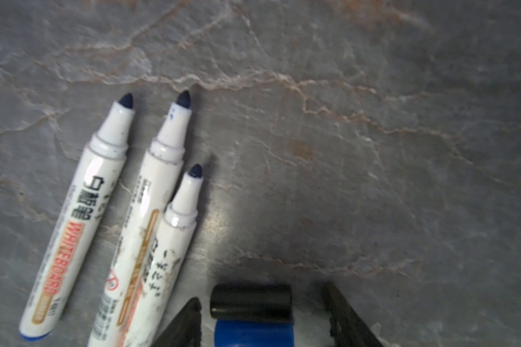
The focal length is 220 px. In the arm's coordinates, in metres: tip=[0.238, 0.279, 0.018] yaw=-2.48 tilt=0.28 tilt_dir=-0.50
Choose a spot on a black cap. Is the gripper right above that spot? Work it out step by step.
Black cap: pixel (251, 303)
Spot straight below the gripper: (264, 309)
Offset right in the picture ≈ -0.005 m
Offset up in the picture ≈ 0.004 m
Picture right, in the arm's axes = (cos(yaw), sin(yaw)) = (cos(-2.48), sin(-2.48)) = (-0.789, -0.614)
Picture up, in the arm's axes = (-sin(yaw), cos(yaw)) = (0.614, -0.789)
Move = offset right × picture right + offset up × picture up = -0.005 × (-0.789, -0.614) + 0.004 × (0.614, -0.789) = (0.006, 0.000) m
New position = tip + move = (0.238, 0.279) + (0.006, 0.000) = (0.244, 0.279) m
Length of the move = √(0.006² + 0.000²) = 0.006 m
Lined up (within 0.02 m)? 0.006 < 0.02, so yes
